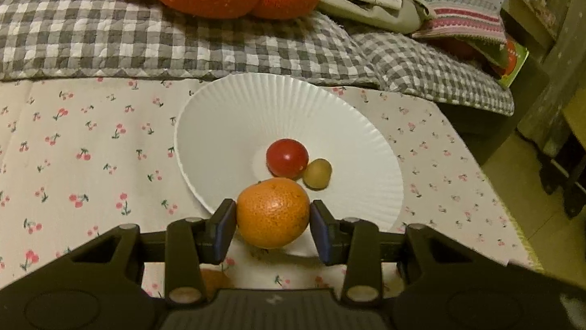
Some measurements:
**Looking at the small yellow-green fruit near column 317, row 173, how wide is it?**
~2.5 cm

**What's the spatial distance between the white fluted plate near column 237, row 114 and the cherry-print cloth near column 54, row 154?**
~18.1 cm

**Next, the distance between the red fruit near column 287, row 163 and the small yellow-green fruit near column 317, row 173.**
~3.0 cm

